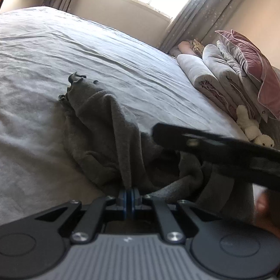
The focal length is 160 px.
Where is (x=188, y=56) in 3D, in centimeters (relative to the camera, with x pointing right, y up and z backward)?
(37.4, 63.4, -107.1)

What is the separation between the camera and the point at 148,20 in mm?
1895

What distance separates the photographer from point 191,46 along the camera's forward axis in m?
1.727

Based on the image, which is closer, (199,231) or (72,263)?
(72,263)

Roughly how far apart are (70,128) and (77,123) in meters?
0.011

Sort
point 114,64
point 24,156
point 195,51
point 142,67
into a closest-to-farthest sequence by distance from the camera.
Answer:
point 24,156, point 114,64, point 142,67, point 195,51

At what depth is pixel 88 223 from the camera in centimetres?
6.9

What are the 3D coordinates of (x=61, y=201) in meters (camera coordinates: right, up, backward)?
(-0.068, -0.053, -0.122)

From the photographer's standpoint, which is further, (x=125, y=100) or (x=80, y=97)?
(x=125, y=100)

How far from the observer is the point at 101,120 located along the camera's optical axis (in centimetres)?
16.3

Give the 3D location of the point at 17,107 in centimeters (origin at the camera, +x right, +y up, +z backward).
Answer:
(-15.4, 4.5, -15.9)

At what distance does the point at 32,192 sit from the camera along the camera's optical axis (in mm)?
112

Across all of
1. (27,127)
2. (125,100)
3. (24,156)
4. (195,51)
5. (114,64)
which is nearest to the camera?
(24,156)

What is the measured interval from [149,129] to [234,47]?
959mm

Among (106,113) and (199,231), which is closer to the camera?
(199,231)

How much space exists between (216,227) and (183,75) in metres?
1.017

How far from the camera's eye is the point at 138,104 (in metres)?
0.321

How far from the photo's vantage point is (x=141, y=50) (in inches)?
33.82

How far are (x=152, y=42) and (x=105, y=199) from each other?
8.285ft

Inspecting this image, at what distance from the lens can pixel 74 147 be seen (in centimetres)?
15.3

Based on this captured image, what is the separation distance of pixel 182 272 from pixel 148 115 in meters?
0.285

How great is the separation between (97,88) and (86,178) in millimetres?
97

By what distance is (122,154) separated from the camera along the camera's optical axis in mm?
146
